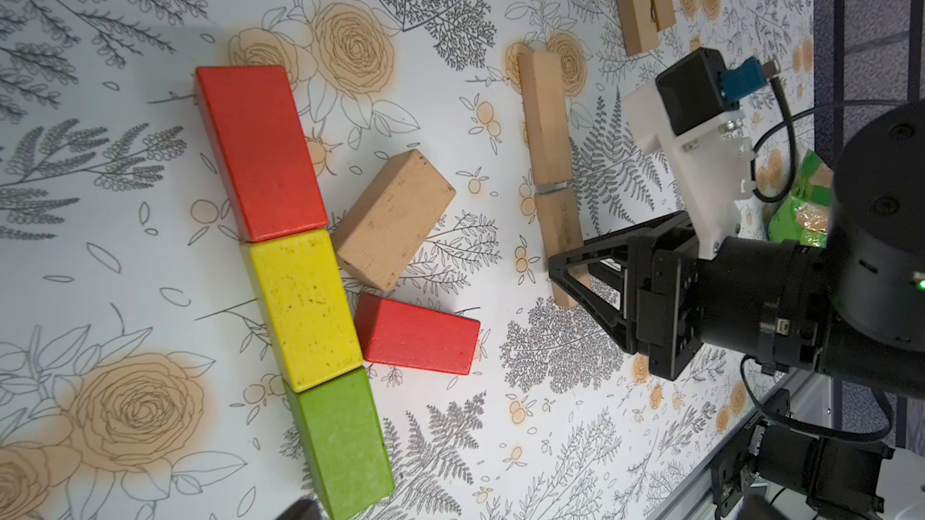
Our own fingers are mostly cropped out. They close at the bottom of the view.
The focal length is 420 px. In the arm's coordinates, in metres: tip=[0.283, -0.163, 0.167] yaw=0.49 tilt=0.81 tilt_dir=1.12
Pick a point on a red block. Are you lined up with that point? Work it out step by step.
Red block: at (259, 152)
Going straight down, the gripper lands at: (346, 395)
Offset right in the image ≈ -0.032 m
Offset up in the image ≈ 0.094 m
Image right, in the arm's axes = (cos(yaw), sin(yaw)) = (cos(0.49), sin(0.49)) = (0.882, 0.471)
Image up, in the arm's axes = (-sin(yaw), cos(yaw)) = (-0.471, 0.882)
Move = offset right * image right + offset up * image up = -0.032 * (0.882, 0.471) + 0.094 * (-0.471, 0.882) = (-0.072, 0.068) m
New position = tip + move = (0.283, -0.163) + (-0.072, 0.068) = (0.211, -0.095) m
Length of the move = sqrt((-0.072)^2 + 0.068^2) = 0.099 m
Lined up (within 0.02 m)? 0.099 >= 0.02, so no
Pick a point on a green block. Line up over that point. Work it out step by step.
Green block: at (340, 442)
Going straight down, the gripper lands at: (346, 395)
Offset right in the image ≈ -0.002 m
Offset up in the image ≈ -0.019 m
Image right, in the arm's axes = (cos(yaw), sin(yaw)) = (cos(0.49), sin(0.49)) = (0.882, 0.471)
Image up, in the arm's axes = (-sin(yaw), cos(yaw)) = (-0.471, 0.882)
Move = offset right * image right + offset up * image up = -0.002 * (0.882, 0.471) + (-0.019) * (-0.471, 0.882) = (0.007, -0.018) m
New position = tip + move = (0.283, -0.163) + (0.007, -0.018) = (0.290, -0.181) m
Length of the move = sqrt(0.007^2 + (-0.018)^2) = 0.019 m
Already lined up (within 0.02 m)? 0.019 < 0.02, so yes
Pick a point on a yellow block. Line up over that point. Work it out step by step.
Yellow block: at (304, 307)
Going straight down, the gripper lands at: (346, 395)
Offset right in the image ≈ -0.016 m
Offset up in the image ≈ 0.038 m
Image right, in the arm's axes = (cos(yaw), sin(yaw)) = (cos(0.49), sin(0.49)) = (0.882, 0.471)
Image up, in the arm's axes = (-sin(yaw), cos(yaw)) = (-0.471, 0.882)
Move = offset right * image right + offset up * image up = -0.016 * (0.882, 0.471) + 0.038 * (-0.471, 0.882) = (-0.032, 0.026) m
New position = tip + move = (0.283, -0.163) + (-0.032, 0.026) = (0.251, -0.137) m
Length of the move = sqrt((-0.032)^2 + 0.026^2) = 0.041 m
Already lined up (within 0.02 m)? 0.041 >= 0.02, so no
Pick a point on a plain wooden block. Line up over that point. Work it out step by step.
Plain wooden block: at (392, 219)
Going straight down, the gripper lands at: (346, 395)
Offset right in the image ≈ 0.020 m
Offset up in the image ≈ 0.074 m
Image right, in the arm's axes = (cos(yaw), sin(yaw)) = (cos(0.49), sin(0.49)) = (0.882, 0.471)
Image up, in the arm's axes = (-sin(yaw), cos(yaw)) = (-0.471, 0.882)
Move = offset right * image right + offset up * image up = 0.020 * (0.882, 0.471) + 0.074 * (-0.471, 0.882) = (-0.017, 0.075) m
New position = tip + move = (0.283, -0.163) + (-0.017, 0.075) = (0.266, -0.088) m
Length of the move = sqrt((-0.017)^2 + 0.075^2) = 0.077 m
Already lined up (within 0.02 m)? 0.077 >= 0.02, so no
